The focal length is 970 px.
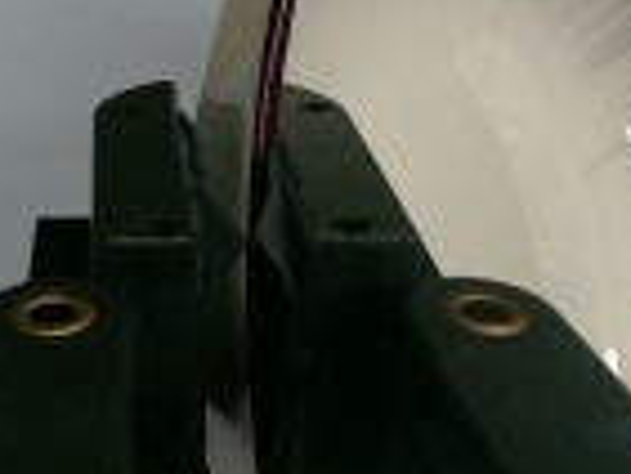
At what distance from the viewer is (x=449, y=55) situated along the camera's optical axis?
0.176 meters

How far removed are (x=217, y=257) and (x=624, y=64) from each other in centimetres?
12.8

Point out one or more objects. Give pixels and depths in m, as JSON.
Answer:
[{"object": "bowl", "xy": [512, 140], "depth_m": 0.188}]

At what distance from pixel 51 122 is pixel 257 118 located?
12.3cm

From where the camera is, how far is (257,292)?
9.3 cm

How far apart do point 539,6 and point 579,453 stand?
0.449 feet

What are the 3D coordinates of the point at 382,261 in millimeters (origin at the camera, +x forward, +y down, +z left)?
(84, 2, -5)

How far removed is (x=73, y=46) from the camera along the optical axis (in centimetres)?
22.3

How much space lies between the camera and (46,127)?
0.208 m

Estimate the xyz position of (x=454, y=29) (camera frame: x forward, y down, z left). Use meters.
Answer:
(0.176, -0.037, -0.024)

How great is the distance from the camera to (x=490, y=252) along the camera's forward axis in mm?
184

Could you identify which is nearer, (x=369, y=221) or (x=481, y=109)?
(x=369, y=221)

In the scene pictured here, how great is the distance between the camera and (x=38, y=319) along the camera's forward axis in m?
0.076

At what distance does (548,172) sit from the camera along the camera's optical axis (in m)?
0.193

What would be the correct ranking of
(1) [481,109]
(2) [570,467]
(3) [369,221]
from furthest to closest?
1. (1) [481,109]
2. (3) [369,221]
3. (2) [570,467]

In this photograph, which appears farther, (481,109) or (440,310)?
(481,109)

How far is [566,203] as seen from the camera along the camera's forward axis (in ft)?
0.641

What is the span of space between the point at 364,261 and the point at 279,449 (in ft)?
0.062
